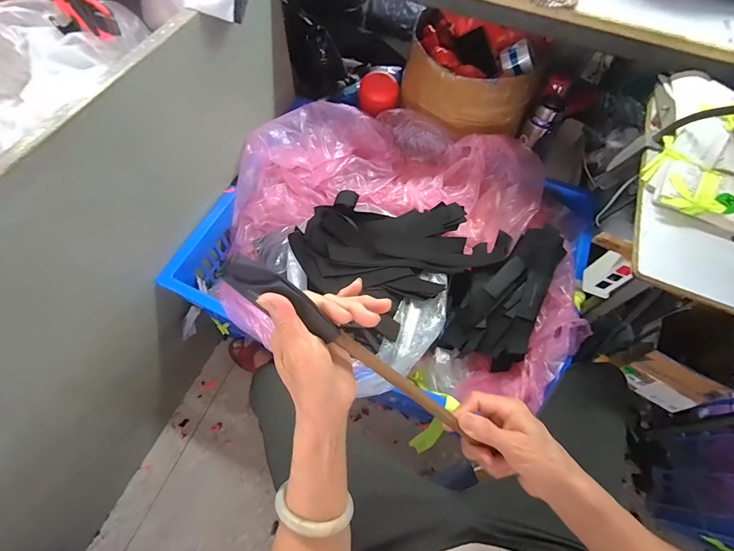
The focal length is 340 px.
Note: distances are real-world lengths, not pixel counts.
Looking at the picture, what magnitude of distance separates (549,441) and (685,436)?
36.01 inches

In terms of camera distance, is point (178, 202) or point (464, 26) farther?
point (178, 202)

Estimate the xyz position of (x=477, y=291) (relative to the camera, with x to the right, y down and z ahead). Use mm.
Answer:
(243, 35, 754)

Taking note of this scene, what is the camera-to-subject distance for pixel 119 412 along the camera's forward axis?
0.853 meters

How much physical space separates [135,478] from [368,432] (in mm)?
610

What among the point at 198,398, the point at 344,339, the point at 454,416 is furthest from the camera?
the point at 198,398

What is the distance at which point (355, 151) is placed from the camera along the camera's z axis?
869mm

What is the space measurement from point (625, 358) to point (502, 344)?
15.87 inches

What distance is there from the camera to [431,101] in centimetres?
85.6

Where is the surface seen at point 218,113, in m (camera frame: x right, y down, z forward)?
(-0.319, -0.348, 0.739)

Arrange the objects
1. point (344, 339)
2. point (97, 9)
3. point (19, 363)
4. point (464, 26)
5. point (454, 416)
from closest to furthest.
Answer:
1. point (344, 339)
2. point (454, 416)
3. point (97, 9)
4. point (19, 363)
5. point (464, 26)

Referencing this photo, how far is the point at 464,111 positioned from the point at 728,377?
885 millimetres

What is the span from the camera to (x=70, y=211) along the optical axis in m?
0.768

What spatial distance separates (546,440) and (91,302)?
3.284 ft

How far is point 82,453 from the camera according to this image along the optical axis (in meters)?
0.754

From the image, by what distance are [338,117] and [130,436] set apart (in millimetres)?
960

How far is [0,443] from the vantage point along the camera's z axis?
62.0 centimetres

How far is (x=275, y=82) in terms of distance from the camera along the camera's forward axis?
0.830m

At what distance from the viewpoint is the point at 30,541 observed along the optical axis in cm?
66.0

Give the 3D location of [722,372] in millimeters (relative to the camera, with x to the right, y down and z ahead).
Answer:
(841, 229, 812)

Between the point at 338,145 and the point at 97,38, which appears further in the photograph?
the point at 338,145

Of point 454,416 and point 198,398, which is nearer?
point 454,416

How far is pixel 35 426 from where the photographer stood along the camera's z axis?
680 mm
